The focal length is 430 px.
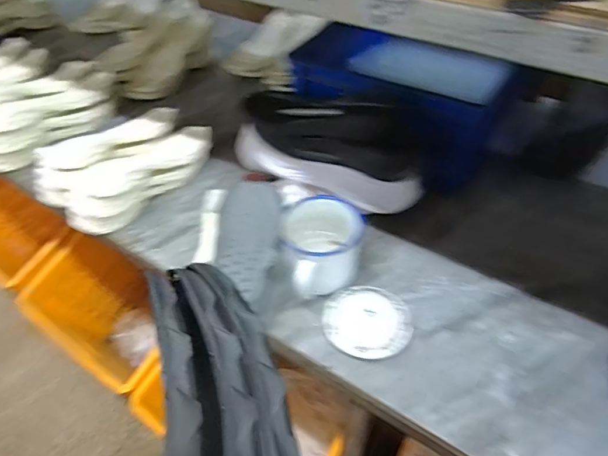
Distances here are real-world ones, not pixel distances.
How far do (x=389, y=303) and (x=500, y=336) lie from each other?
5.73 inches

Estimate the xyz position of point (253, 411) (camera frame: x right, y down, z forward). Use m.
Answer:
(-0.032, 0.118, 0.272)

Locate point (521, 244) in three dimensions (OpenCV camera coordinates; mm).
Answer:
(342, 27, 677)

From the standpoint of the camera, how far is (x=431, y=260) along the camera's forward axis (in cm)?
63.9

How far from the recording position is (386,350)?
1.694ft

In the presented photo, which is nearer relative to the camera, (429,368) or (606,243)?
(429,368)

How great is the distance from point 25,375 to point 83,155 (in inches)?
48.22

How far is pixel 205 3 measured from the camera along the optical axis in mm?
1325

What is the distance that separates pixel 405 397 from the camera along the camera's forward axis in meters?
0.488

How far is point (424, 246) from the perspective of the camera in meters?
0.657

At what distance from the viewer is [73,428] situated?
4.434 feet

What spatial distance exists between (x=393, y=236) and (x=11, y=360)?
1584 millimetres

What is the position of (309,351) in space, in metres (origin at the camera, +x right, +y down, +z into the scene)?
(0.007, 0.157, 0.540)

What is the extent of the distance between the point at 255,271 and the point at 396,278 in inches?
8.02

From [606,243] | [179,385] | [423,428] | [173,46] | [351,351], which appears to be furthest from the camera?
[173,46]

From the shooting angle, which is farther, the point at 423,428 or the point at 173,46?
the point at 173,46

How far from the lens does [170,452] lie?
0.815 feet

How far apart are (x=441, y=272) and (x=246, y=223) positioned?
0.299m

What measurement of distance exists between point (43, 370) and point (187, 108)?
1.184 metres

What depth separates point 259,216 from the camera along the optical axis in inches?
26.68

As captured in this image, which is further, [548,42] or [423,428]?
[423,428]

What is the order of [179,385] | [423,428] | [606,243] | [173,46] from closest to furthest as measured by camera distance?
[179,385] → [423,428] → [606,243] → [173,46]

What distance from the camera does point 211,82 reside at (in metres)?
1.060
